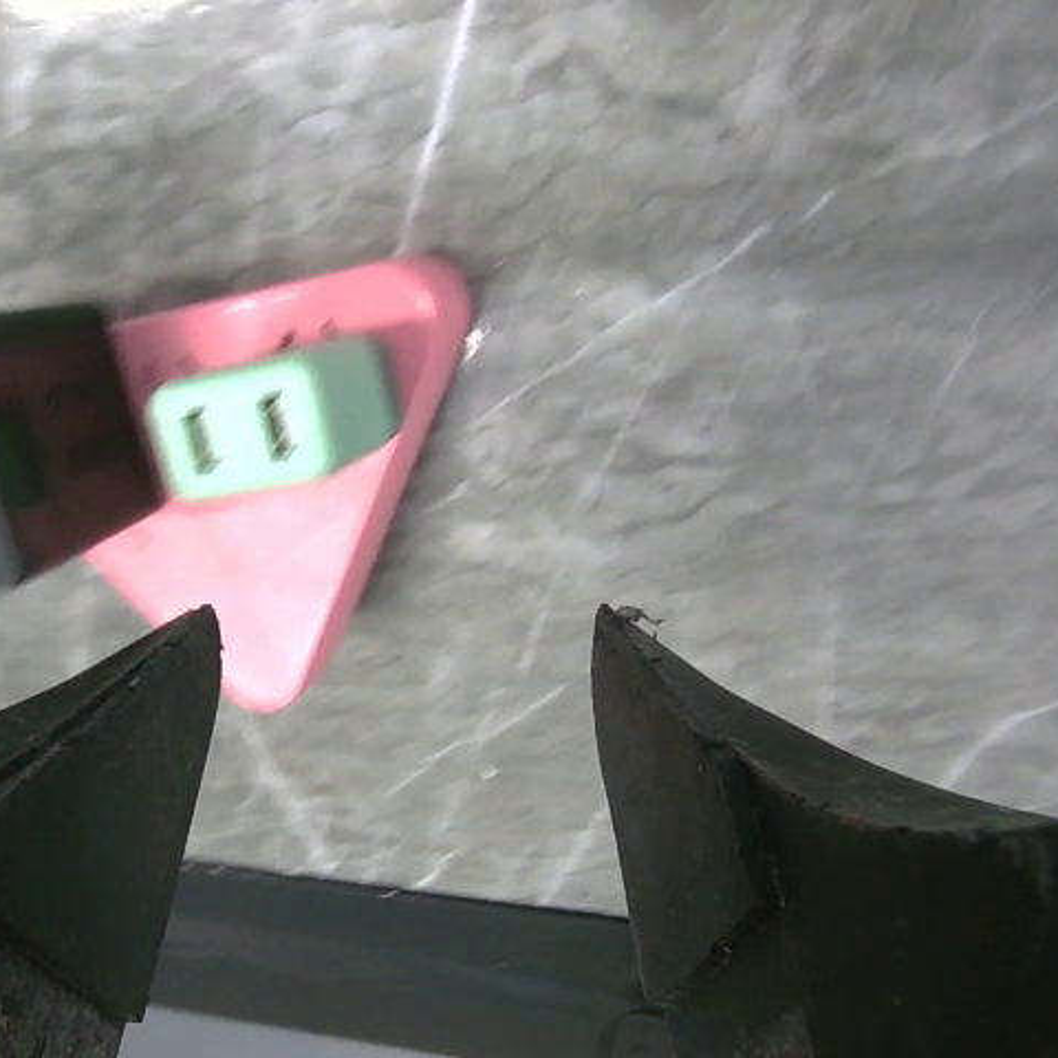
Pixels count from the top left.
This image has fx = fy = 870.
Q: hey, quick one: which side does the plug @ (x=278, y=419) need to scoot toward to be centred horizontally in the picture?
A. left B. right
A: B
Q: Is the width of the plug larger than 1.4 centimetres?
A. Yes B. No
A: A
